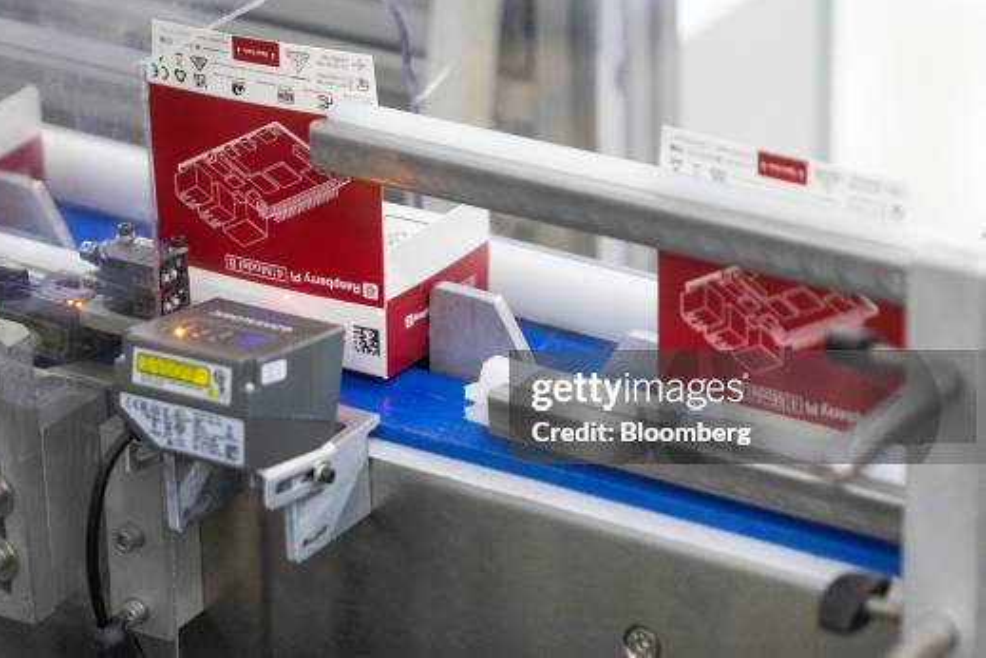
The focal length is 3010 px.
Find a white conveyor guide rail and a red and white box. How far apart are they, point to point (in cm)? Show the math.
White conveyor guide rail: at (614, 198), depth ~ 103.4 cm
Red and white box: at (291, 200), depth ~ 113.0 cm
Offset across the image ~ 11.4 cm
Depth offset = 113.0 - 103.4 = 9.6 cm
Straight-line distance = sqrt(offset across the image**2 + depth offset**2) = sqrt(11.4**2 + 9.6**2) = 14.9 cm
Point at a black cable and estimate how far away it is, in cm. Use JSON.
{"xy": [97, 529], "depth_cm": 112.1}
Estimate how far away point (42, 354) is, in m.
1.132
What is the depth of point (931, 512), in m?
0.982
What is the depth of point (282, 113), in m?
1.116
